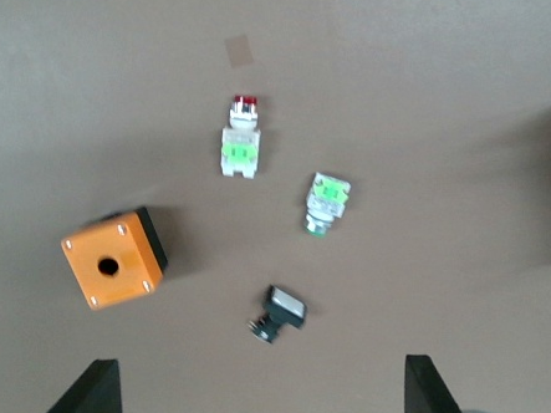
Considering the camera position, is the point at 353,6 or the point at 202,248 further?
the point at 202,248

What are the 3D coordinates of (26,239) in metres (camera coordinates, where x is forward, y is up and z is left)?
(0.552, -0.036, 0.278)

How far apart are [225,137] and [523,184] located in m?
0.33

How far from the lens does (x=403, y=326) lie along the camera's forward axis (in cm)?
57.5

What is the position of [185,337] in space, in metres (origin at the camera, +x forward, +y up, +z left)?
(0.584, -0.155, 0.106)

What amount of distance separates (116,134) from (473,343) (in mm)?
480

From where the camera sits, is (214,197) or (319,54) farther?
(214,197)

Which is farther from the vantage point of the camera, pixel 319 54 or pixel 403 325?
pixel 403 325

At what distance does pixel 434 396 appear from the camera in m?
0.12

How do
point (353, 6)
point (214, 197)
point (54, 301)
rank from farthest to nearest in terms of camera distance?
point (54, 301) > point (214, 197) > point (353, 6)

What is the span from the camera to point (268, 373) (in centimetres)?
59.7

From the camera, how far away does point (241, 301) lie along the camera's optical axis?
56.9cm

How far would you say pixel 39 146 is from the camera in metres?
0.52

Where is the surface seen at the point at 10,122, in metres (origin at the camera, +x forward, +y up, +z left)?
(0.514, 0.089, 0.279)

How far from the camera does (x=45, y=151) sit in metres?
0.52

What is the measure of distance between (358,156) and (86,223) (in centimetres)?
31.0

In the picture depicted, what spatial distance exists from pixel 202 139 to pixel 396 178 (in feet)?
0.70

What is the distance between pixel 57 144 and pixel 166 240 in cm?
15.4

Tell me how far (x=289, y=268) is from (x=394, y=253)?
12.2cm

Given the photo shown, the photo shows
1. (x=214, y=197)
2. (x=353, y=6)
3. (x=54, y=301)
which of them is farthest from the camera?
(x=54, y=301)

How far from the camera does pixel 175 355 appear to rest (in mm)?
591

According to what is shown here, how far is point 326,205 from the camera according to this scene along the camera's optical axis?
0.51 m

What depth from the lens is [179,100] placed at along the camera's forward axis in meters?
0.50
